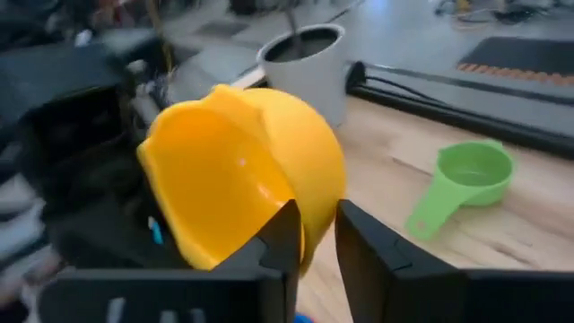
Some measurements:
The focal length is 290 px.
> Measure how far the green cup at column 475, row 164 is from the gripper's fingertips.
Around 12.0 inches, I'd say.
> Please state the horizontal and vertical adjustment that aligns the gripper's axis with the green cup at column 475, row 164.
Shift 8.0 inches right and 2.5 inches down.
